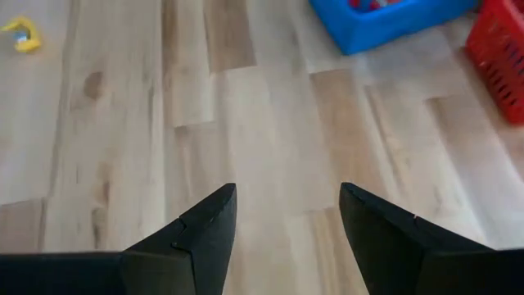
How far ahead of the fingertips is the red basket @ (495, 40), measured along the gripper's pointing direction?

5 inches

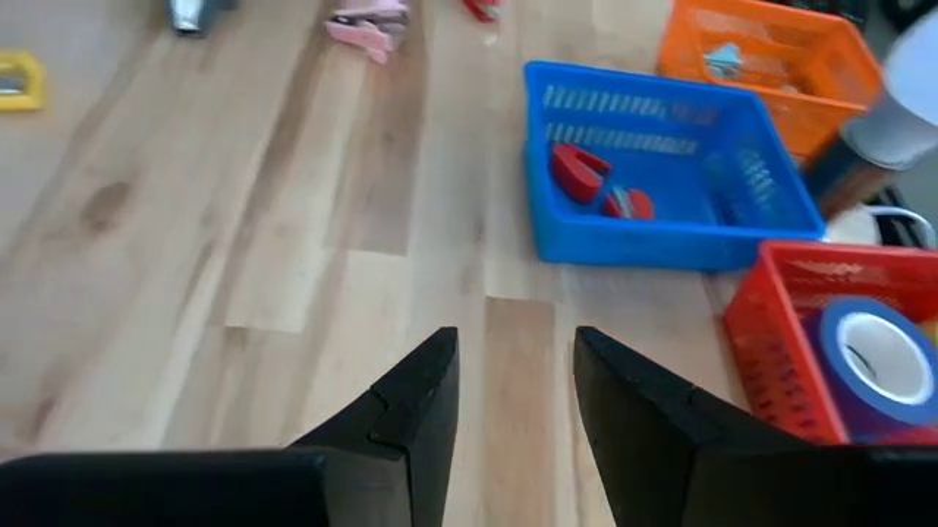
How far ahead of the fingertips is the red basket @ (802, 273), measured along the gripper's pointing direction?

5 inches

